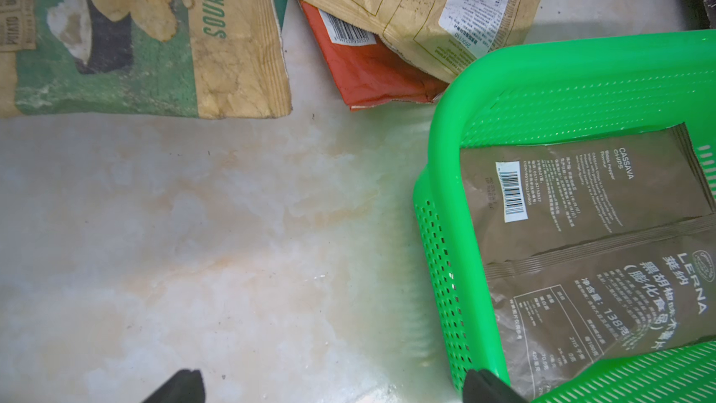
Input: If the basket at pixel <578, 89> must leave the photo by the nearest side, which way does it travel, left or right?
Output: right
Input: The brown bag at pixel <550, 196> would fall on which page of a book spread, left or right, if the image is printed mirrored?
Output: left
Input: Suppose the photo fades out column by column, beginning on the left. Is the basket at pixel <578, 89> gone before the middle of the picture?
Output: no
